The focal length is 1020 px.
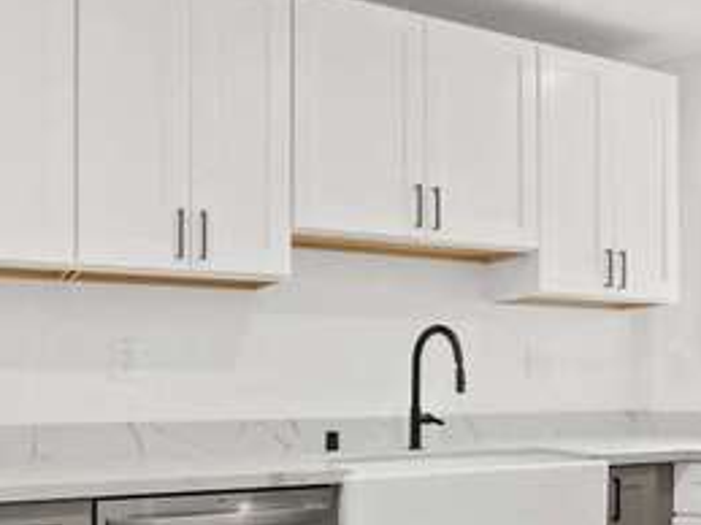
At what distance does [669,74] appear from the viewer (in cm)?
423

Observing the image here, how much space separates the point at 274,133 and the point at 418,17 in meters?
0.68

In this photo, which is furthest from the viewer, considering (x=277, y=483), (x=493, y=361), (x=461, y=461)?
(x=493, y=361)

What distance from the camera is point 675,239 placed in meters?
3.96

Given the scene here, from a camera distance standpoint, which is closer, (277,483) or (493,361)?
(277,483)

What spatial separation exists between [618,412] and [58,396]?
2.29 metres

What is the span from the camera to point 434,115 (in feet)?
11.4

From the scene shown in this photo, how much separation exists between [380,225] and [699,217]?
5.38 feet

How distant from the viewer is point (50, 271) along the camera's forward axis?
2.99 m

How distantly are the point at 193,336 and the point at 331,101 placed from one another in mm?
863

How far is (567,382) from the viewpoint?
4.10m

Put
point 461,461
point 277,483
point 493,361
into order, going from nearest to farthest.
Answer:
1. point 277,483
2. point 461,461
3. point 493,361

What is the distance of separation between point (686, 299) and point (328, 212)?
70.4 inches

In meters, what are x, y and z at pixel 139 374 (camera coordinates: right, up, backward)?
(-0.65, -0.35, -3.22)

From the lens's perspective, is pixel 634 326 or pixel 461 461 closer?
pixel 461 461

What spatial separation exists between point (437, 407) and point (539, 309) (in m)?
0.64

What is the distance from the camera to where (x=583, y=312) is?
4.17m

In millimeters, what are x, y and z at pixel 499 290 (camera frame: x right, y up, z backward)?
(571, -111, -3875)

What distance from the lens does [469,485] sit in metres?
2.92

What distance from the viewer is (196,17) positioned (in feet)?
10.1

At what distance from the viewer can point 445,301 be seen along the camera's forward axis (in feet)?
12.6

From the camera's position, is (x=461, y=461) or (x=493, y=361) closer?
(x=461, y=461)

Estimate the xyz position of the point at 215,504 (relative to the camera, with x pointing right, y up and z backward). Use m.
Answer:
(-0.35, -0.63, -2.65)
